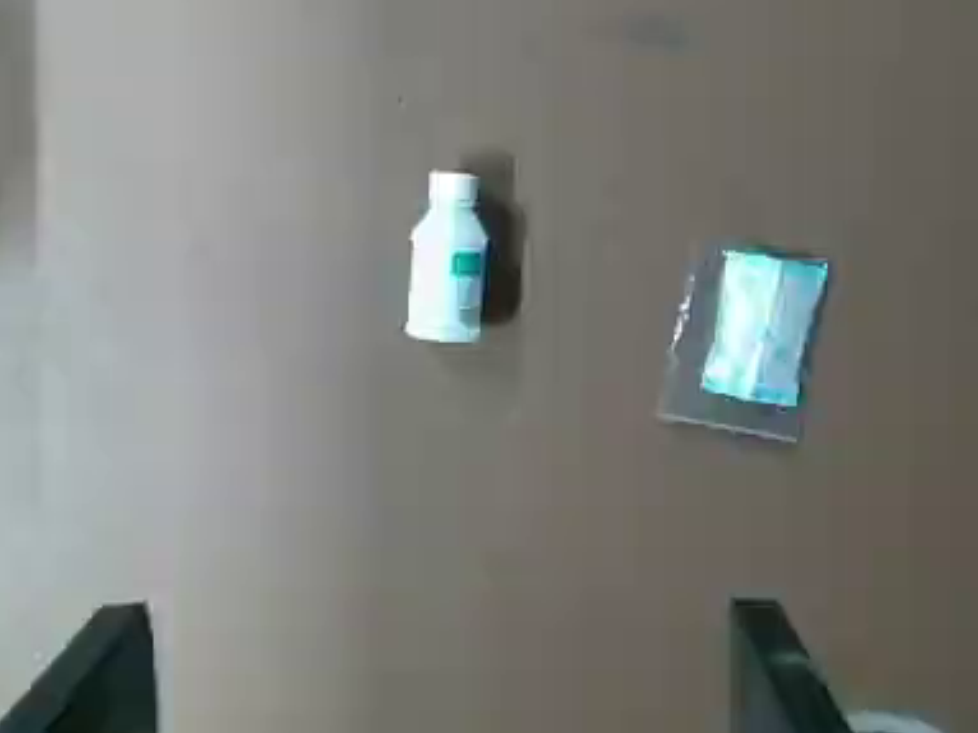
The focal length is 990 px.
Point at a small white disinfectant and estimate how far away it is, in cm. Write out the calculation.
Position in the image: (445, 241)
Edges: (443, 340), (453, 172)
Span in pixels = sqrt((453 - 443)**2 + (340 - 172)**2) = 168 px
Physical span ~ 10.1 cm
Depth = focal length * physical span / span in pixels = 990 * 10.1 / 168 = 59.5 cm
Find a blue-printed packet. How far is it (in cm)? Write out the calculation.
Position in the image: (746, 317)
Edges: (728, 429), (760, 245)
Span in pixels = sqrt((760 - 728)**2 + (429 - 245)**2) = 187 px
Physical span ~ 11.7 cm
Depth = focal length * physical span / span in pixels = 990 * 11.7 / 187 = 61.9 cm
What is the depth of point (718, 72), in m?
0.60
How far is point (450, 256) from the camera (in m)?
0.58
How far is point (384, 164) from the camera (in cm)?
61.8
